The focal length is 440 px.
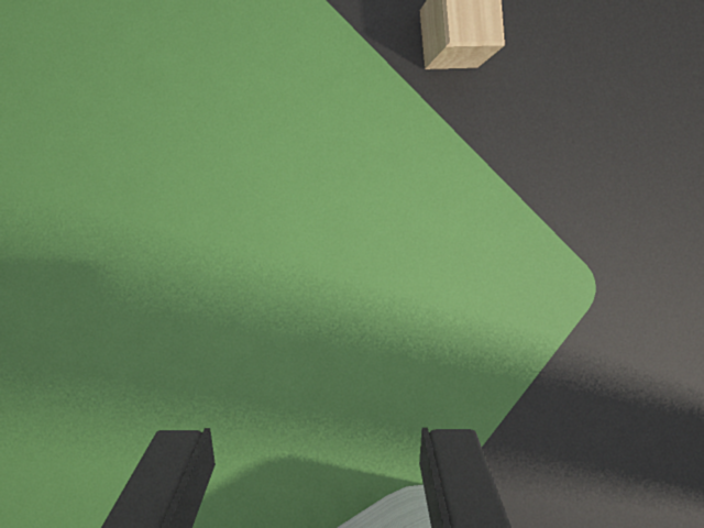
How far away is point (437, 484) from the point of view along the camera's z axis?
0.355ft

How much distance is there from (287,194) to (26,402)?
150mm

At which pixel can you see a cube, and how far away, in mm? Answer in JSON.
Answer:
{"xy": [461, 32], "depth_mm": 202}

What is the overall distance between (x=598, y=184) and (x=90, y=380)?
11.13 inches

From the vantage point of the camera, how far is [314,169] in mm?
219

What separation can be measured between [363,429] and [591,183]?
18.6cm

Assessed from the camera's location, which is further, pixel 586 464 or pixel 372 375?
pixel 586 464

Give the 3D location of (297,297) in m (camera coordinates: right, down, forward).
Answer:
(-0.027, 0.017, 0.220)

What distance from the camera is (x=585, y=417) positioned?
0.844ft

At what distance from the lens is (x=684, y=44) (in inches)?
10.24

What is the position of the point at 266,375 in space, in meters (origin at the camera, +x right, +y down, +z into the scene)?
(-0.042, 0.055, 0.219)

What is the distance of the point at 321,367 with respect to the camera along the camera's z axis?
0.224 metres

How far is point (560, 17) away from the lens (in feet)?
0.798

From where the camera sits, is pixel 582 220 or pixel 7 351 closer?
pixel 7 351

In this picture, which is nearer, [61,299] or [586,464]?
[61,299]

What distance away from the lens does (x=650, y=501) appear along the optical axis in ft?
0.883

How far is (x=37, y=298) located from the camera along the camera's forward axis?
19.7cm

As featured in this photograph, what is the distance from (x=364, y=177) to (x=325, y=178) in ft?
0.066
